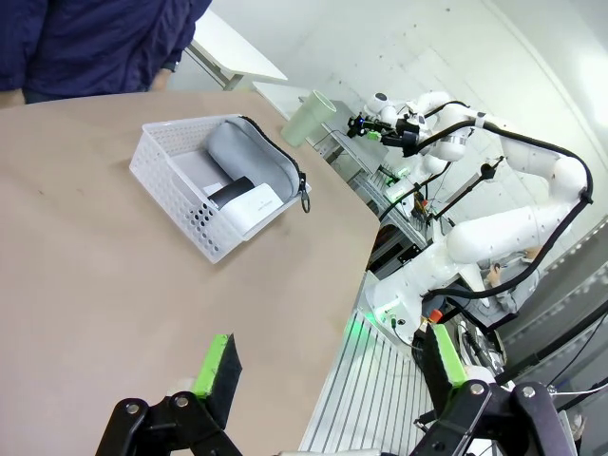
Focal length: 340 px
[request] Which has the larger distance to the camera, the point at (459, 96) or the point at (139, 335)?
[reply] The point at (459, 96)
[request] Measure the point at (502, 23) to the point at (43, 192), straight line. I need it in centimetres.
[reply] 326.0 cm
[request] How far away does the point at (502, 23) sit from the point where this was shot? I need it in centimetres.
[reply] 220.7 cm
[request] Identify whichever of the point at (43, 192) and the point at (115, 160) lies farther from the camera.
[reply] The point at (115, 160)
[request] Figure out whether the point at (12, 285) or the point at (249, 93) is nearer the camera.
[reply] The point at (12, 285)
